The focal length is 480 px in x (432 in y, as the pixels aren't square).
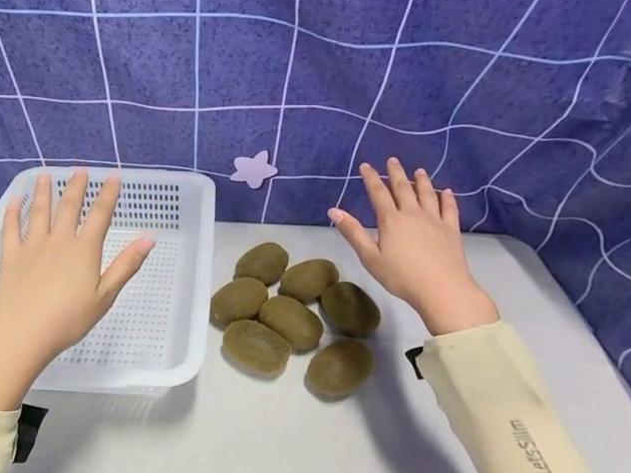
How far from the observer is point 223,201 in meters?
0.681

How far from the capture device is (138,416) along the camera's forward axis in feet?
1.486

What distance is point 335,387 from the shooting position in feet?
1.640

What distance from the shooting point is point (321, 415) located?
507 mm

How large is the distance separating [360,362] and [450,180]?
0.300m

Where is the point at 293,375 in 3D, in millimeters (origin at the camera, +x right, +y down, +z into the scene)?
(-24, 170, 534)

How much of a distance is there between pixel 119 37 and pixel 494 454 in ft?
1.675

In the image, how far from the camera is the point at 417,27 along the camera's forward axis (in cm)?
49.7

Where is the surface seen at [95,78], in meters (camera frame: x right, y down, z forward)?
(-0.242, -0.198, 0.496)

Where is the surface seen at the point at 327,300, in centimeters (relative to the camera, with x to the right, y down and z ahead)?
(1.3, 8.5, 58.3)

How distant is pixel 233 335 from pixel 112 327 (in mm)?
147

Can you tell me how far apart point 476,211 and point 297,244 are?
0.257 m

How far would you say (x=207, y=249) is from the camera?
533 mm

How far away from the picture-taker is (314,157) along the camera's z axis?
640mm

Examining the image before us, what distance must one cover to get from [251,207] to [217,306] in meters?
0.205

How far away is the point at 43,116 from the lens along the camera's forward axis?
1.727 feet

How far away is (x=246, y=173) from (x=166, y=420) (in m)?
0.350

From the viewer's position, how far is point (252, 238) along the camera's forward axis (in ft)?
2.246
